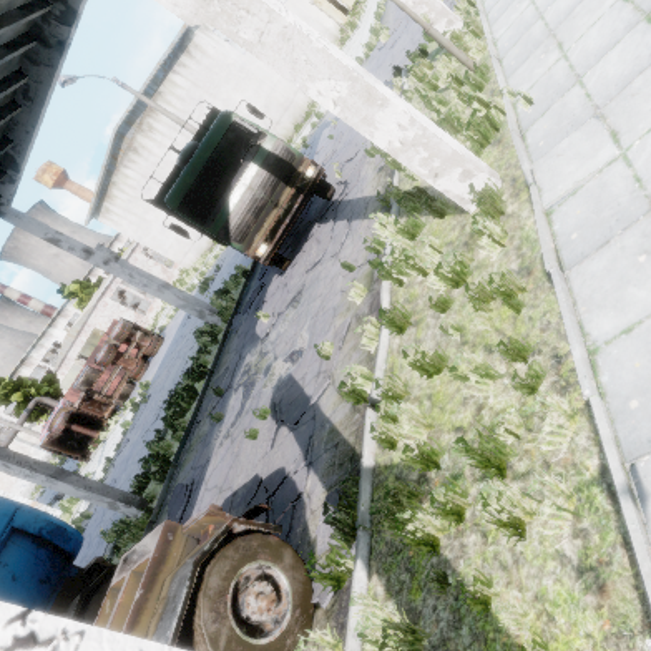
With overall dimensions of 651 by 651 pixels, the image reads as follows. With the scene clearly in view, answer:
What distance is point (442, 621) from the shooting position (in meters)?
4.42

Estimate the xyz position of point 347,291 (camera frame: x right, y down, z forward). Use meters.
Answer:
(0.47, -0.70, 10.01)

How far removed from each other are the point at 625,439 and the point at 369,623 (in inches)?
96.6

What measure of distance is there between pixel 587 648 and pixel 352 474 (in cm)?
363

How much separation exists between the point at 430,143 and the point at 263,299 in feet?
32.9

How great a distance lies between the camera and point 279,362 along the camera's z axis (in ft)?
37.8

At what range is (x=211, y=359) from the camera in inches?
718

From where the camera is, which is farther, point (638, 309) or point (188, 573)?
point (188, 573)

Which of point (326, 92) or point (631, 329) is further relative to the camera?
point (326, 92)

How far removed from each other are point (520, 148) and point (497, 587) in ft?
16.5

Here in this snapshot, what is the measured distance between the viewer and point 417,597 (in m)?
4.79

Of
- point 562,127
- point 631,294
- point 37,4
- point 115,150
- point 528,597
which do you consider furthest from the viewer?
point 115,150

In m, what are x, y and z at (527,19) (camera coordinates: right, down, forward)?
(3.68, -5.60, 8.71)

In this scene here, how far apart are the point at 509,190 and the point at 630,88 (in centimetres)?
182

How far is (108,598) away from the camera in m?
7.01

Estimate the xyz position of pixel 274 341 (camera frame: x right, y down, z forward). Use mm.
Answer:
(-1100, 272, 12700)

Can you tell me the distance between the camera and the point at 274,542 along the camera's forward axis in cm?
623

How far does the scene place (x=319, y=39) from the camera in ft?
19.3

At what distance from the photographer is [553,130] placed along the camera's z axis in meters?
6.21

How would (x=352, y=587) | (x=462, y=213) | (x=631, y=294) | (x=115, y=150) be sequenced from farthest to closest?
(x=115, y=150) > (x=462, y=213) > (x=352, y=587) > (x=631, y=294)

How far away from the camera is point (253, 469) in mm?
9714

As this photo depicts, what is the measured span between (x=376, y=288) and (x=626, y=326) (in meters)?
5.17
